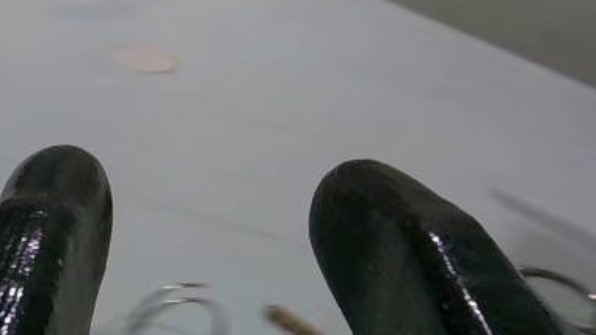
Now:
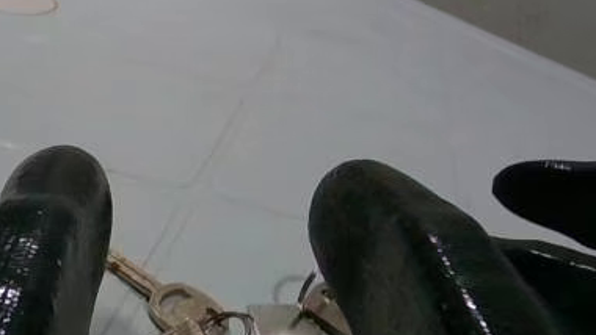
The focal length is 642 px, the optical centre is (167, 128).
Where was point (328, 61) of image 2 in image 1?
[448, 120]
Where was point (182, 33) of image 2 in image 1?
[299, 89]
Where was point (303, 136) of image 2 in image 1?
hidden
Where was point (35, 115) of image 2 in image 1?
[184, 173]
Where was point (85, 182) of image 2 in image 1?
on the gripper
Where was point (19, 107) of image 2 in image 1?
[167, 165]
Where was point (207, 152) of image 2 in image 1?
hidden
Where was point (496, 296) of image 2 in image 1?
on the gripper
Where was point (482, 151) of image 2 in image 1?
out of view
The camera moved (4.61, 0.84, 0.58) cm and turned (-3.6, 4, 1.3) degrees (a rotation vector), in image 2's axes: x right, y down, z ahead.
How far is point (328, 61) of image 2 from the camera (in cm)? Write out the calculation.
Match in image 1: (448, 120)
Lens distortion: small
With the camera's turn undone = (448, 120) rotated by (3.6, -4, -1.3) degrees = (396, 75)
Shift in x = 396 - 328 = 68 px
Pixels from centre = 396 - 167 = 229 px
Depth = (focal length * move right - pixels from centre * move ahead) / shift = (642 * 4.61 - 229 * 0.58) / 68 = (2959.62 - 132.82) / 68 = 2826.8 / 68 = 41.6 cm
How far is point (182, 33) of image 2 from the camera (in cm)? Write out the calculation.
Match in image 1: (299, 89)
Lens distortion: small
With the camera's turn undone = (299, 89) rotated by (3.6, -4, -1.3) degrees = (252, 47)
Shift in x = 252 - 182 = 70 px
Pixels from centre = 252 - 167 = 85 px
Depth = (focal length * move right - pixels from centre * move ahead) / shift = (642 * 4.61 - 85 * 0.58) / 70 = (2959.62 - 49.3) / 70 = 2910.32 / 70 = 41.6 cm
